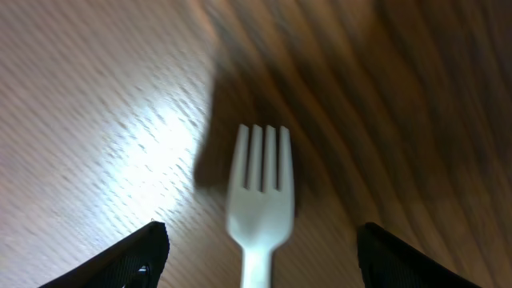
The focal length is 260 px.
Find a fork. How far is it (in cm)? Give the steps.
Pixel: (260, 206)
Opposite edges: (227, 205), (294, 208)
Apparent size = sqrt((294 - 227)^2 + (208 - 205)^2) = 67 px
Real size: about 2.7 cm
Distance from the camera = focal length * real size / apparent size = 260 * 2.7 / 67 = 10.5 cm
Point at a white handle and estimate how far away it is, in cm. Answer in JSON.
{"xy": [257, 268], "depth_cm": 11.5}
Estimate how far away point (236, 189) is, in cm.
10.5
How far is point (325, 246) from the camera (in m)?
0.123
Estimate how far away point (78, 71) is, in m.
0.098
